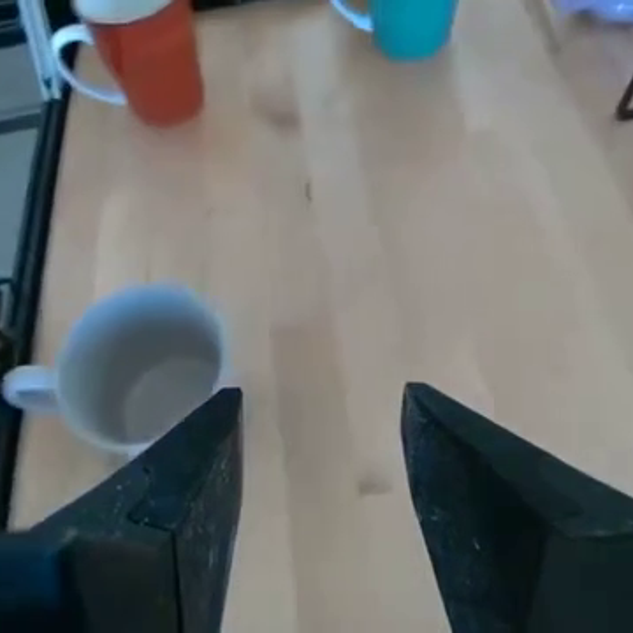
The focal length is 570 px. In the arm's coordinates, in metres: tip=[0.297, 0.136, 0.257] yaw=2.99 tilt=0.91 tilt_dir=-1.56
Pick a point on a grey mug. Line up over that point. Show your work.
Grey mug: pixel (139, 368)
Where the gripper would land: (376, 574)
Gap right in the picture ≈ -0.152 m
Gap up in the picture ≈ 0.132 m
Picture right, in the arm's axes = (cos(yaw), sin(yaw)) = (cos(2.99), sin(2.99)) = (-0.989, 0.151)
Picture up, in the arm's axes = (-sin(yaw), cos(yaw)) = (-0.151, -0.989)
Move = gap right × picture right + gap up × picture up = -0.152 × (-0.989, 0.151) + 0.132 × (-0.151, -0.989) = (0.130, -0.153) m
New position = tip + move = (0.297, 0.136) + (0.130, -0.153) = (0.427, -0.017) m
Distance to move = √(0.130² + (-0.153)²) = 0.201 m
Lined up to begin with (within 0.02 m)? 0.201 ≥ 0.02, so no
